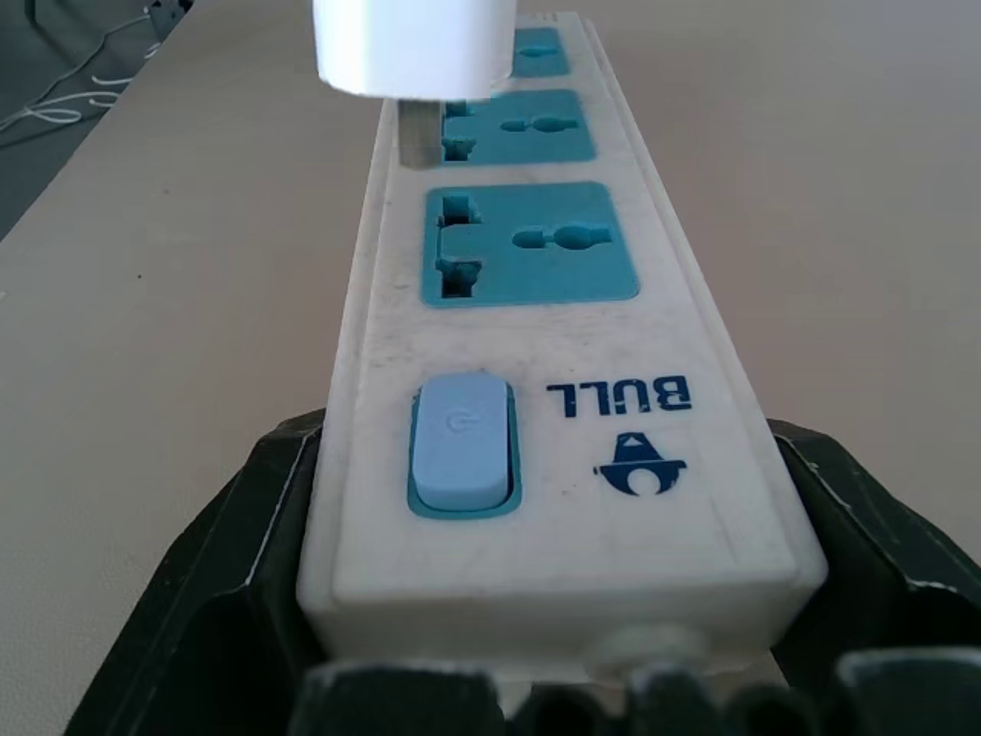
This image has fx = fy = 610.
(1) Please estimate how far the power strip at pixel (537,356) lies from the blue button at pixel (462,474). I need it in cm.
Solution: 2.2
(2) How wide is the blue button at pixel (462,474) from the gripper's point of view? I need it in cm.
Solution: 1.0
